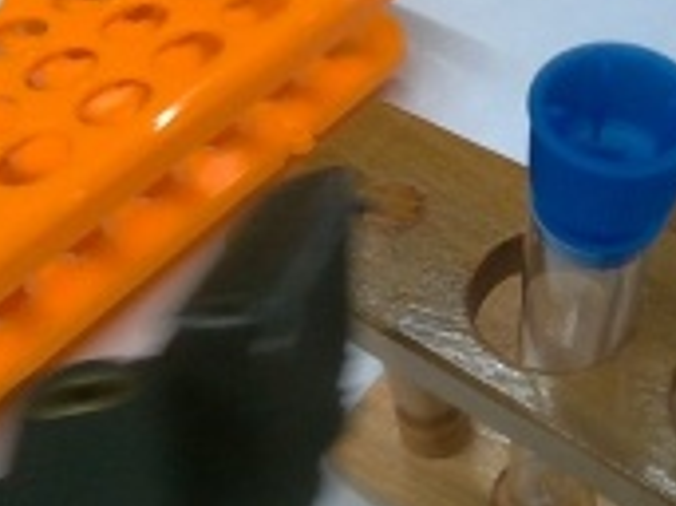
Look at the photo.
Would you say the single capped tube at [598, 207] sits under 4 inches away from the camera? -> Yes.
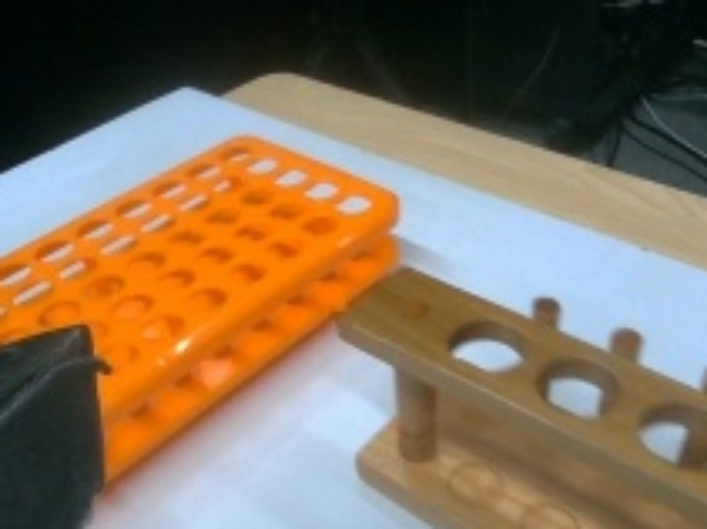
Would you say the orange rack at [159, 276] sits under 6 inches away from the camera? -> No.
